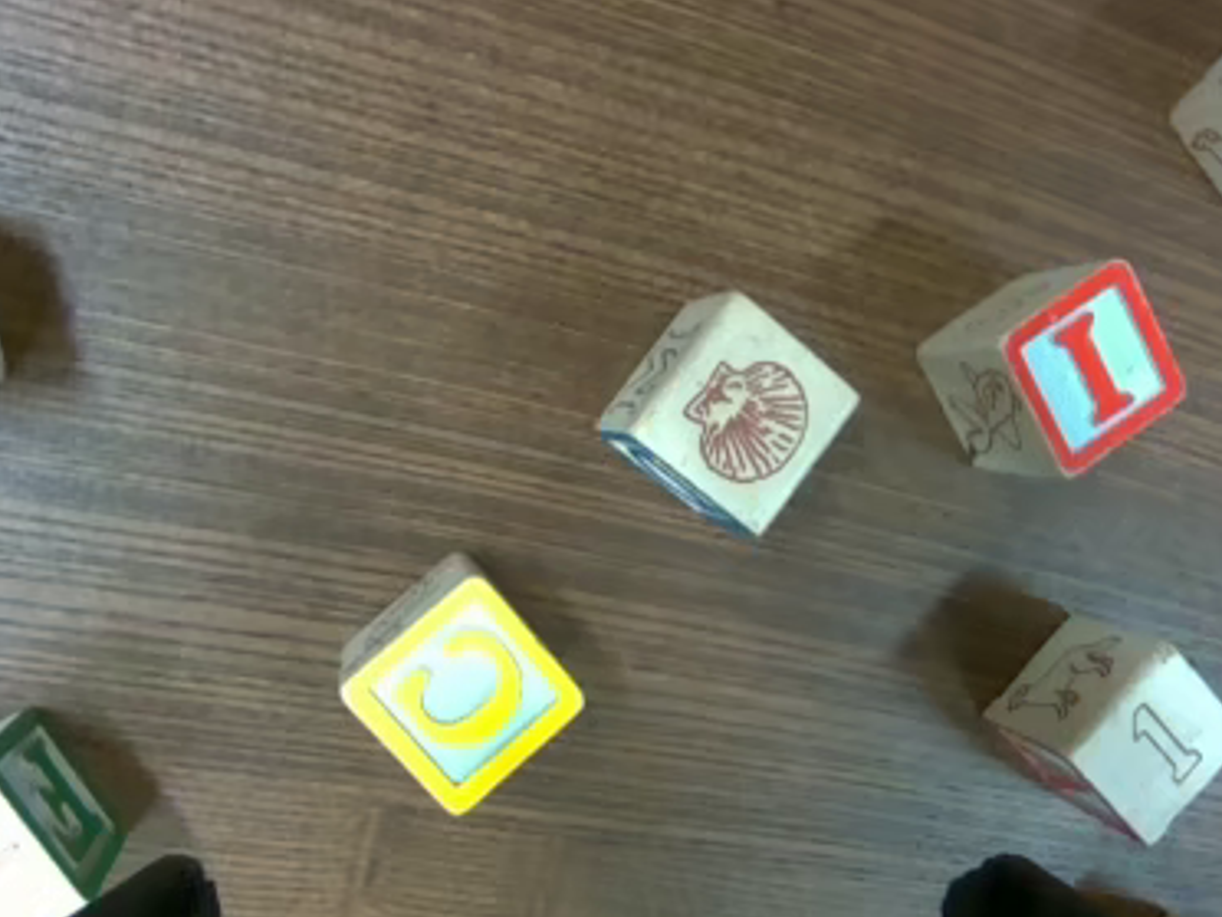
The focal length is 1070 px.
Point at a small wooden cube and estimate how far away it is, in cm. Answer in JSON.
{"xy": [1049, 366], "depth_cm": 18.8}
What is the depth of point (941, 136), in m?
0.212
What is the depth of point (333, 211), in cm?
18.8
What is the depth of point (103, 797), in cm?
19.1
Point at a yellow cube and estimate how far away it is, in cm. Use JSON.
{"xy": [458, 691], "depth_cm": 17.2}
